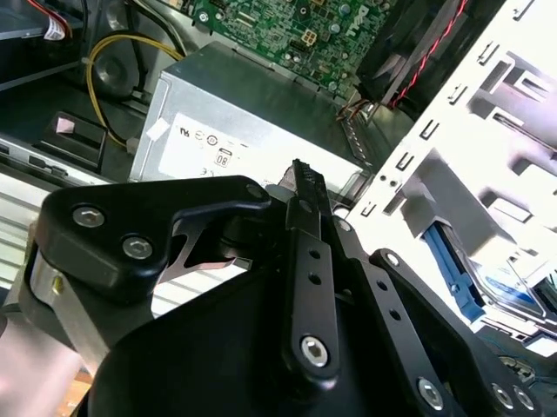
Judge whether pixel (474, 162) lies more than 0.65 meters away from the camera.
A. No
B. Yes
A
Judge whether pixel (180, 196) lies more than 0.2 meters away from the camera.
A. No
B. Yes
A
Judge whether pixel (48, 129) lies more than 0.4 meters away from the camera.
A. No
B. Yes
A
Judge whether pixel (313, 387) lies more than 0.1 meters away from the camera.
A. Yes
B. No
B
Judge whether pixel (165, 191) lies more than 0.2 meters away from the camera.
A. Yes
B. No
B
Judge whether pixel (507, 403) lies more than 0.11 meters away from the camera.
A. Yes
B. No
B
